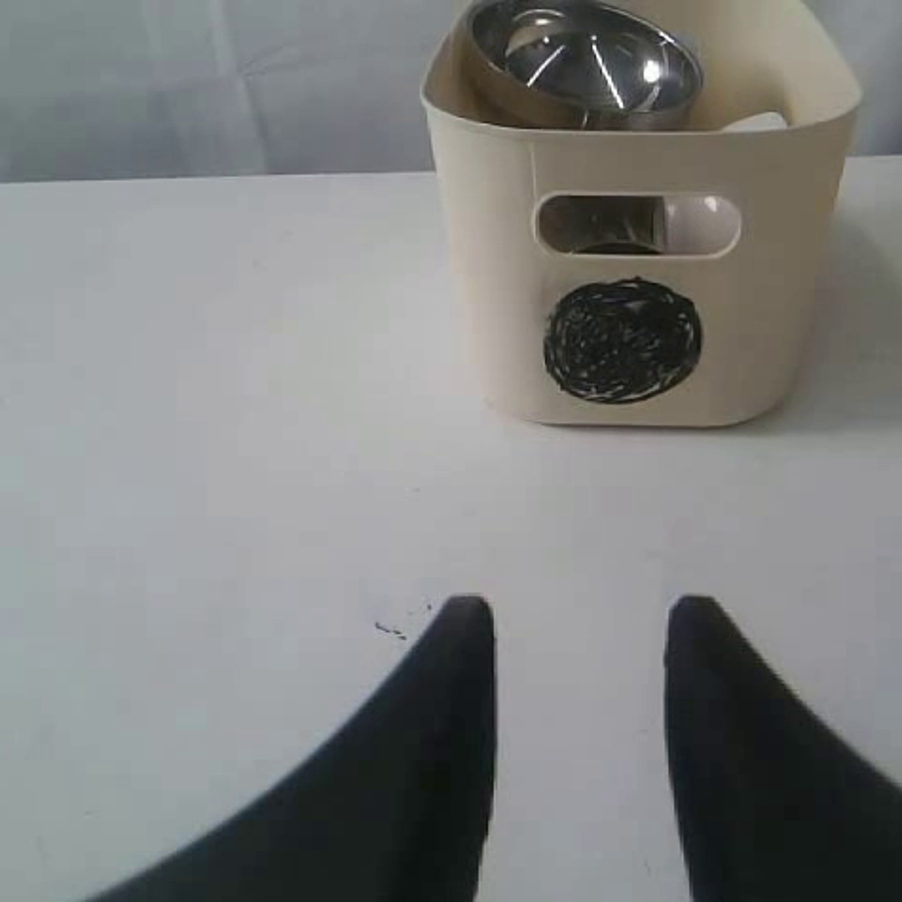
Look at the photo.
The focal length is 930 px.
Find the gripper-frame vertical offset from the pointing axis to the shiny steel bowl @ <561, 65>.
2.8 in up
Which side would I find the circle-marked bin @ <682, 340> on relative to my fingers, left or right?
right
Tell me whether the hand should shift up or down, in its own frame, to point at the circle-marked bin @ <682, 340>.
down
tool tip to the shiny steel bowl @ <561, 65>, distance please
16.4 in
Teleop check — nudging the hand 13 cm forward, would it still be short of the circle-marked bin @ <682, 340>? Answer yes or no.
yes
